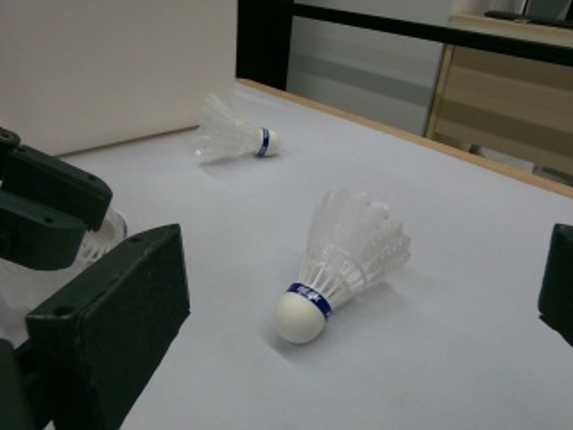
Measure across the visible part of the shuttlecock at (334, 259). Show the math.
True size ≈ 7.9 cm
Endpoints: (274, 320), (385, 209)
Size in pixels = √((385 − 274)² + (320 − 209)²) = 157 px
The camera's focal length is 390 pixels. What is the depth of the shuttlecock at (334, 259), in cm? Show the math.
Depth = focal length × true size ÷ size in pixels = 390 × 7.9 ÷ 157 = 19.6 cm
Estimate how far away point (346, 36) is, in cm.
161.4
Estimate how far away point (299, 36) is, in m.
1.769
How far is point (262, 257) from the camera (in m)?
0.251
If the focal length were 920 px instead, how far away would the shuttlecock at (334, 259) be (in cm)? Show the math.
Depth = focal length × true size ÷ size in pixels = 920 × 7.9 ÷ 157 = 46.3 cm
